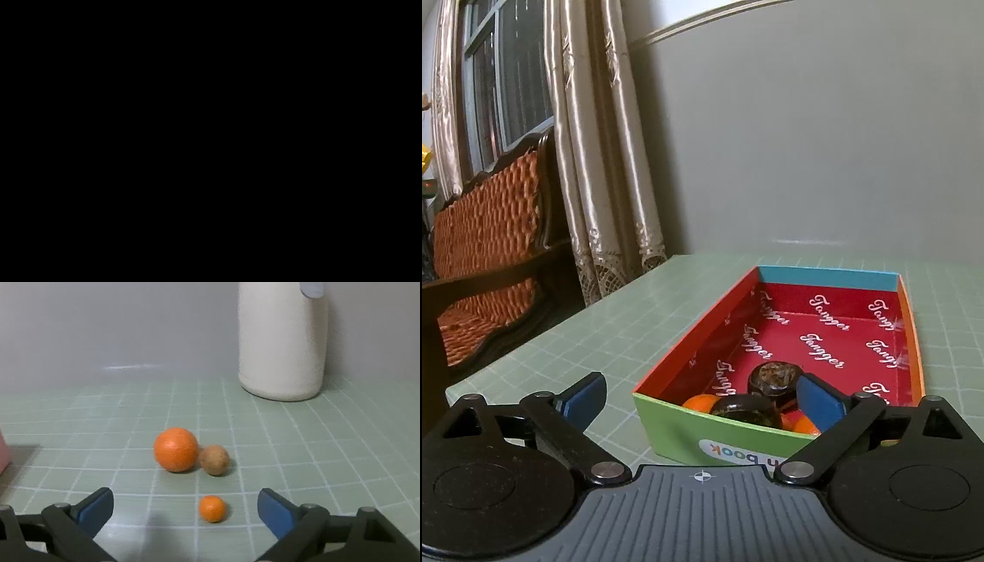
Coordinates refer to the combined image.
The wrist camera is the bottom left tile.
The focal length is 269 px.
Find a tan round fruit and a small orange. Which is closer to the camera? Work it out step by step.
Tan round fruit: pixel (213, 459), depth ~ 22.1 cm
Small orange: pixel (212, 508), depth ~ 18.1 cm
Comparison: 18.1 < 22.1
Answer: small orange
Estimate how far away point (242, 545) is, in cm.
16.7
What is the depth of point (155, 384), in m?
0.44
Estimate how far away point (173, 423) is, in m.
0.32
